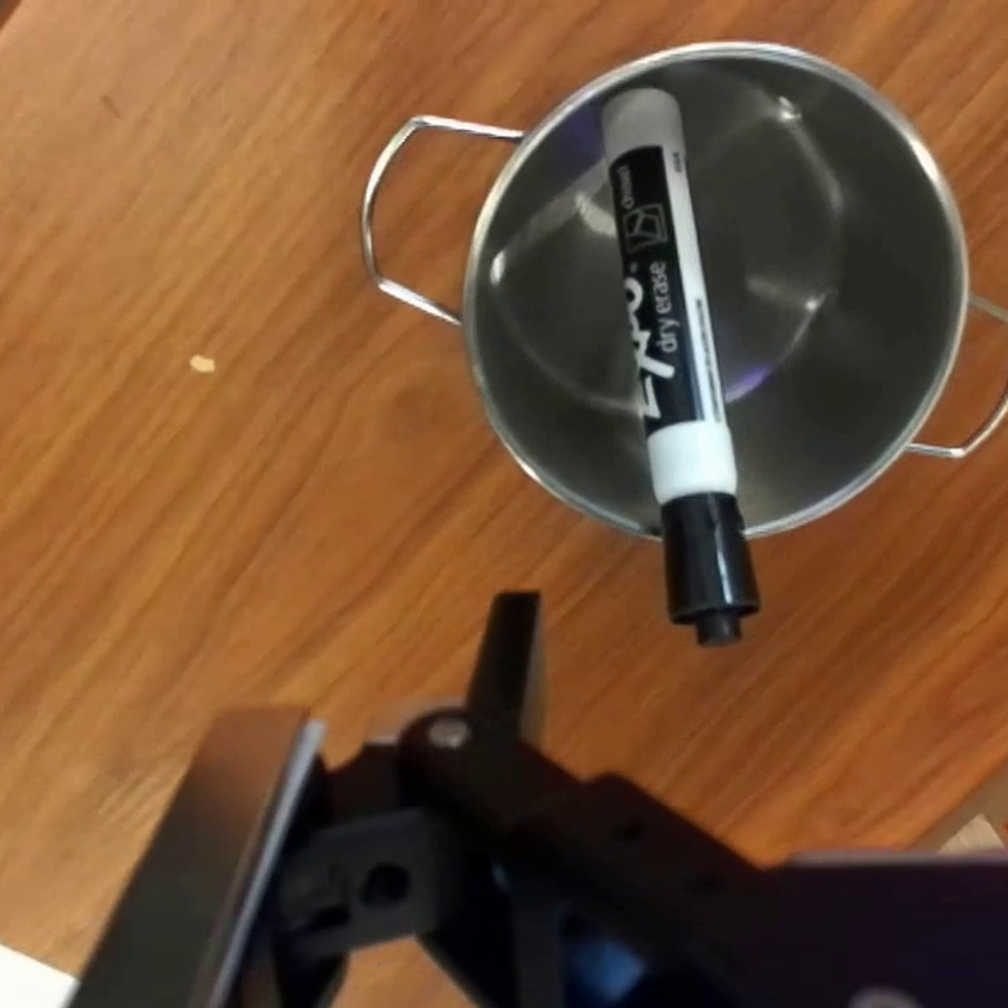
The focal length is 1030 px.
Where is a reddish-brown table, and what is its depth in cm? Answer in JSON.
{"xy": [100, 562], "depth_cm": 26.5}
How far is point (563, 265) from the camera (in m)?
0.244
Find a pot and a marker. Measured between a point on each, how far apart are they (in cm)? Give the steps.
Pot: at (844, 280), depth ≈ 24.4 cm
Marker: at (667, 294), depth ≈ 19.5 cm
Gap across the image ≈ 4.5 cm
Depth gap = 24.4 − 19.5 = 4.9 cm
Distance = √(gap across the image² + depth gap²) = √(4.5² + 4.9²) = 6.7 cm
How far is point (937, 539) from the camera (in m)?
0.300
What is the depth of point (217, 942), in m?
0.081
